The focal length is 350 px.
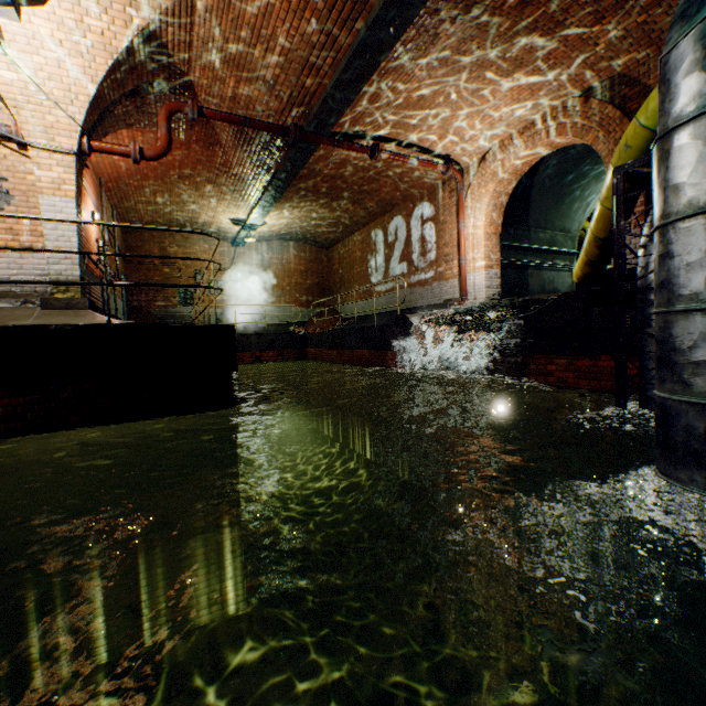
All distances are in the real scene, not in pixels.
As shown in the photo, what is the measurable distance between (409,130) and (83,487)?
964 centimetres

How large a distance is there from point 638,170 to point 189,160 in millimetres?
10139

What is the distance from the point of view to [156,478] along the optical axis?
473cm

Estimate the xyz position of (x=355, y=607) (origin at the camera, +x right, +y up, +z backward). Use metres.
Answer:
(0.05, -4.50, -6.25)

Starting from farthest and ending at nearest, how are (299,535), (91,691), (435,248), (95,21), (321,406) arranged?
(321,406) → (435,248) → (299,535) → (95,21) → (91,691)

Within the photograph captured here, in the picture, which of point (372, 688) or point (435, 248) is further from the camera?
point (435, 248)

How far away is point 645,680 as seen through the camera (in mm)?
4355

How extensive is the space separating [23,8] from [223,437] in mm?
6466

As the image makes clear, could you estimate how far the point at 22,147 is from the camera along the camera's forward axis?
575 centimetres

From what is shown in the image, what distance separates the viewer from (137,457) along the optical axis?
463cm

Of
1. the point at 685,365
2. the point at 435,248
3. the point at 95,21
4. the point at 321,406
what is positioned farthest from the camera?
the point at 321,406

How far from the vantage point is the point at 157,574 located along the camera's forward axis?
476cm

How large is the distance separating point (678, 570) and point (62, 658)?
6.38 meters

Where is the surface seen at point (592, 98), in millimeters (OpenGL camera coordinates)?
(4707, 4989, -6926)

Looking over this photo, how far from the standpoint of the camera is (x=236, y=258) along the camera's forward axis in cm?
1688

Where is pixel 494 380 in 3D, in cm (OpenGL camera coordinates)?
(270, -51, -671)

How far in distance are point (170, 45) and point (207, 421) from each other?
6176 mm

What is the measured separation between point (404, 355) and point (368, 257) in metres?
7.09

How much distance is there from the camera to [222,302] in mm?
16625

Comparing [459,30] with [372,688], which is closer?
[372,688]

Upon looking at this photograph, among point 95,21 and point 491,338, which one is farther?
point 491,338

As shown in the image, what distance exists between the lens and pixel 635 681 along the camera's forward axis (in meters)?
4.38

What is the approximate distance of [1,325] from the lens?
4.59 metres
